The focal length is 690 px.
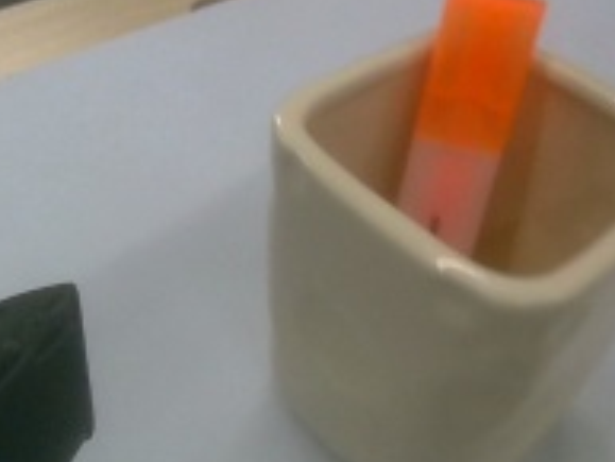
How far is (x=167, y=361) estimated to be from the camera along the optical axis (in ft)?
0.773

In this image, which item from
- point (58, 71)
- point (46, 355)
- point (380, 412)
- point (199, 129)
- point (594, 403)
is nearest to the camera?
point (46, 355)

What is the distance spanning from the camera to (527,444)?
7.65 inches

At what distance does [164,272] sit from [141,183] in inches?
2.07

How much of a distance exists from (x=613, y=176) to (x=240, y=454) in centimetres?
13.5

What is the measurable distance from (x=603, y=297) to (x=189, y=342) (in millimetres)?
146

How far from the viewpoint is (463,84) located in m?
0.176

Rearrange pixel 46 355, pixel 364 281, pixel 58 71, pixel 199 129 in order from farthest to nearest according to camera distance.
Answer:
pixel 58 71 → pixel 199 129 → pixel 364 281 → pixel 46 355

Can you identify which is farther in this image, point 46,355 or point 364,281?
point 364,281

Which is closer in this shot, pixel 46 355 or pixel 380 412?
pixel 46 355

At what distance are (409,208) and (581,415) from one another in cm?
10.0

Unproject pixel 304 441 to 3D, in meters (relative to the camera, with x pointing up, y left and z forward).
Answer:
(-0.067, 0.001, 0.217)

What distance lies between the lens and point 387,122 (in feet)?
0.609

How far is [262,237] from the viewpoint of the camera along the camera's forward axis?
27.9 centimetres

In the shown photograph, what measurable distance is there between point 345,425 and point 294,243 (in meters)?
0.058

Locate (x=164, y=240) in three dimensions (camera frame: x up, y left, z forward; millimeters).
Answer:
(-4, 56, 276)

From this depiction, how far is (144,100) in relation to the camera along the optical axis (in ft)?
1.115

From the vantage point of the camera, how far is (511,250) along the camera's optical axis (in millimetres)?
217

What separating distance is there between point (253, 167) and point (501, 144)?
149mm

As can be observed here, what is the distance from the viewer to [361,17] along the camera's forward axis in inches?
16.11

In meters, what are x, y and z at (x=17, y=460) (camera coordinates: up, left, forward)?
(-0.025, 0.031, 0.074)

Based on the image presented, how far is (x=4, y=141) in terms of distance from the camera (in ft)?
1.025

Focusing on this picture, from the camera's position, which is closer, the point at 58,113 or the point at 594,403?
the point at 594,403
